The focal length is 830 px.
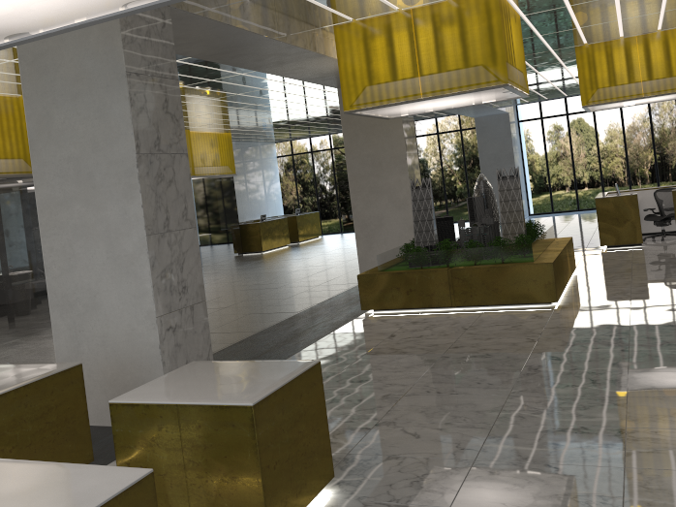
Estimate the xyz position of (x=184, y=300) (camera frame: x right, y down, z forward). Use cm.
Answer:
(-196, 61, 1056)

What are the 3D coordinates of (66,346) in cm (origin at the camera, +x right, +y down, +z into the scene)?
(-348, 123, 1031)

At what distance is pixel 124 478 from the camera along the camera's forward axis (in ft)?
15.2

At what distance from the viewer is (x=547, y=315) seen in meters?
15.9

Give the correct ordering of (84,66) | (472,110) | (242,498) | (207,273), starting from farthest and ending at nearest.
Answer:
(472,110)
(207,273)
(84,66)
(242,498)

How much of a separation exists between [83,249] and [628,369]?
6.91 meters

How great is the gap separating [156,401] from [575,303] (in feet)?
39.1

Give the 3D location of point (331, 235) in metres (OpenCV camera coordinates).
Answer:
(-0.48, -1.08, 49.74)

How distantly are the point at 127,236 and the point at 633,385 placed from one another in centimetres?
610

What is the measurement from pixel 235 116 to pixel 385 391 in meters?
22.4

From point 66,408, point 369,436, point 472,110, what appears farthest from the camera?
point 472,110

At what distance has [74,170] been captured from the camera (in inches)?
393

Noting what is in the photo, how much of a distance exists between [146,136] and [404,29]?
7.97 metres

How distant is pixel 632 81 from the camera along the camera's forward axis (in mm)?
25764

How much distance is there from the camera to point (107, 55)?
9681 mm

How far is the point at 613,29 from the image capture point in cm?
2366

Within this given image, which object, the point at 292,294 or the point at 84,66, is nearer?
the point at 84,66

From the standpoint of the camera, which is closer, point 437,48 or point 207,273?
point 437,48

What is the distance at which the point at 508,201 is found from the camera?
754 inches

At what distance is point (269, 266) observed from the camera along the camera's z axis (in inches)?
1270

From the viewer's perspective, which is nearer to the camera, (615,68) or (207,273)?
(615,68)

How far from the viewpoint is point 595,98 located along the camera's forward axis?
2609cm

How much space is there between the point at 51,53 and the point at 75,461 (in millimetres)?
5076
